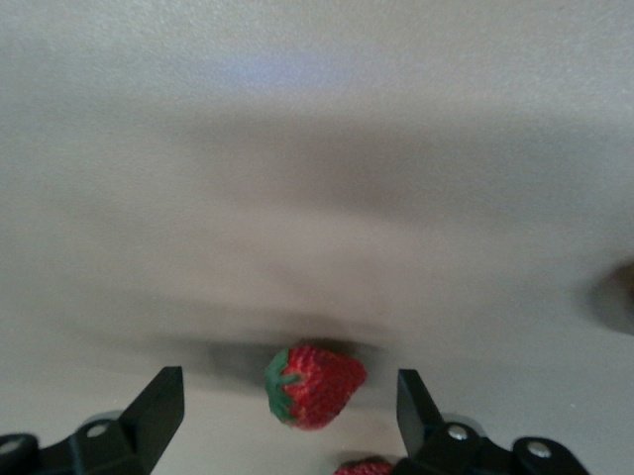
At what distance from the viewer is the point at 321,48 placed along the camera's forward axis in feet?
0.389

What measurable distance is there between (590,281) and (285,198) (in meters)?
0.118

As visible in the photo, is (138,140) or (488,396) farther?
(488,396)

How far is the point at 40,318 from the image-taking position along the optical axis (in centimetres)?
16.2

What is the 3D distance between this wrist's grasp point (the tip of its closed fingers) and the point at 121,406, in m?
0.085

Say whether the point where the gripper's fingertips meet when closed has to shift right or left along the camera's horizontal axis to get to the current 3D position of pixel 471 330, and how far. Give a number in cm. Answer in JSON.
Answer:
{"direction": "right", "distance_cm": 7.1}

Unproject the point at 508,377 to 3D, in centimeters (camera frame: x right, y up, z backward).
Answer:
(8.0, -5.9, -16.0)

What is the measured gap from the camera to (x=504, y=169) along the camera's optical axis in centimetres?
12.9

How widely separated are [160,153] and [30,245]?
0.226ft

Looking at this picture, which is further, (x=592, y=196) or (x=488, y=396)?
(x=488, y=396)

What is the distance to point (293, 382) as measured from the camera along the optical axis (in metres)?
0.143

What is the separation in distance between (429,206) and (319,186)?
0.039 m

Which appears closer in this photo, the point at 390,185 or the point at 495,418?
the point at 390,185

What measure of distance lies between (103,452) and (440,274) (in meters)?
0.119

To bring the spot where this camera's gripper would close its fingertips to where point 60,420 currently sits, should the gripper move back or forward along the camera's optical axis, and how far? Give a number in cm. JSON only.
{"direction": "forward", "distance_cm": 2.0}

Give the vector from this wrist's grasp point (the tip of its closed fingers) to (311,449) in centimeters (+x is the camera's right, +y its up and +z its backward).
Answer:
(0.7, -4.1, -1.8)

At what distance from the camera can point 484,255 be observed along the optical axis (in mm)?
141

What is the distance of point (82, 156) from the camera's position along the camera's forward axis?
5.32 inches

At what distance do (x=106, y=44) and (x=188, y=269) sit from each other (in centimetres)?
8.1

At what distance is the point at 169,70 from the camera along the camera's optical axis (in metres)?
0.123

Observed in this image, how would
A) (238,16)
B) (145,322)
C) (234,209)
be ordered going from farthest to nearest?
(145,322)
(234,209)
(238,16)

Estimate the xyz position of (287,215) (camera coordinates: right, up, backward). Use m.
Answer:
(-0.012, 0.009, -0.139)

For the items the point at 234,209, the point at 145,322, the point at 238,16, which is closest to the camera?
the point at 238,16

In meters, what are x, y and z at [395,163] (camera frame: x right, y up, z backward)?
(0.026, 0.026, -0.130)

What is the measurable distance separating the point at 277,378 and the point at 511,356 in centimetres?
9.6

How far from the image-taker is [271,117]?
5.00 inches

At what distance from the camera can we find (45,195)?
0.141 meters
